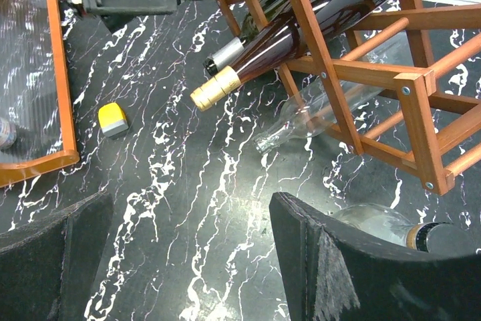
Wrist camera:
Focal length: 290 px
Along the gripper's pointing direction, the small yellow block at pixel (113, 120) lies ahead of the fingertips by 302 millimetres.
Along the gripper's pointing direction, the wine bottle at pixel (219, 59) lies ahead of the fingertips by 341 millimetres.
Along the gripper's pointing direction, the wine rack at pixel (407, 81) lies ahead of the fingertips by 111 millimetres.
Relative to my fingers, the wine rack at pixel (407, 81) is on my right.
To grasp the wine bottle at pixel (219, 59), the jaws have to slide right.
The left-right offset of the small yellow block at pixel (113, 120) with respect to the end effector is 152 millimetres left.
